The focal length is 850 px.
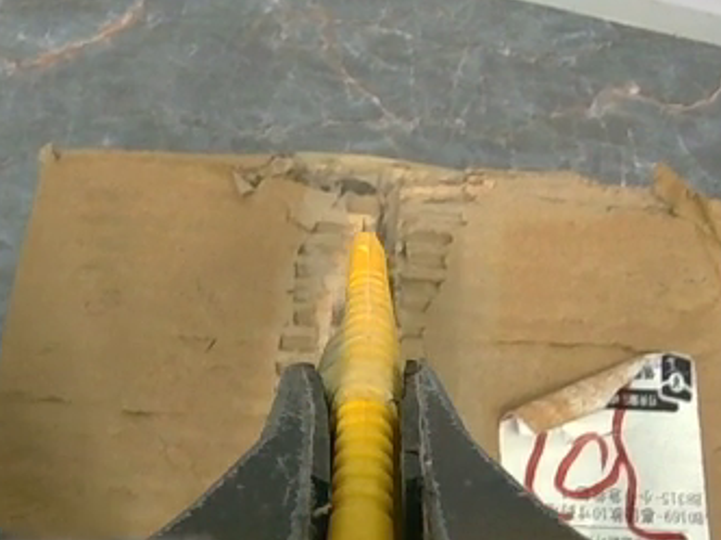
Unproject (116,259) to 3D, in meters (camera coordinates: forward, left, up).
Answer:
(0.218, 0.062, 0.003)

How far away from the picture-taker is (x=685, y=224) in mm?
227

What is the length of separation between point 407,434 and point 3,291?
34.5 cm

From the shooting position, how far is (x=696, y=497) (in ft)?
0.664

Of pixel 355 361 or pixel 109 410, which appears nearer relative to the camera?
pixel 355 361

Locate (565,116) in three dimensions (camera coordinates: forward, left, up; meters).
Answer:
(0.458, -0.111, 0.083)

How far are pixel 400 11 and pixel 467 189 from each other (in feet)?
0.910

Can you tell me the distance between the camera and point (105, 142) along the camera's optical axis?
442 millimetres

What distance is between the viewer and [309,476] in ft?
0.317

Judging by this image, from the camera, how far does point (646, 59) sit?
47.3cm

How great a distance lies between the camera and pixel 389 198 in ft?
0.749

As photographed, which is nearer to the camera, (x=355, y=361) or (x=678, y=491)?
(x=355, y=361)

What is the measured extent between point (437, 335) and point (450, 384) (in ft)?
0.043

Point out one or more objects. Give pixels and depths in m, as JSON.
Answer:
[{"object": "yellow utility knife", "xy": [359, 413], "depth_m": 0.118}]

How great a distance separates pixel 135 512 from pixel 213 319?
49 millimetres

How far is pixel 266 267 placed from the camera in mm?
218

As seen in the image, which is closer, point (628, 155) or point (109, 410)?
point (109, 410)

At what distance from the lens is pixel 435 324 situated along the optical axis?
216mm
